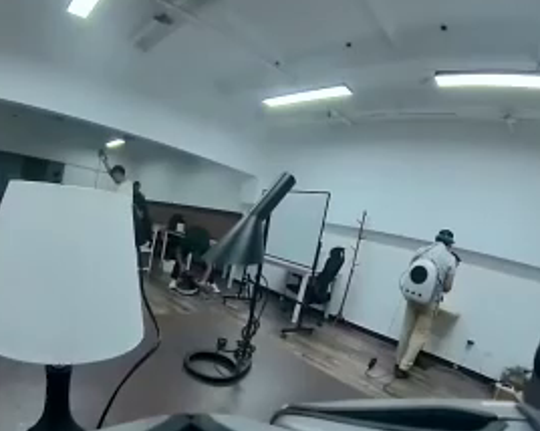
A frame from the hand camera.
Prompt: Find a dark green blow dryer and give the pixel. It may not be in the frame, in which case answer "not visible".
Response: not visible

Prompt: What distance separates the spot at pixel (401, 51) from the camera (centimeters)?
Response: 324 cm

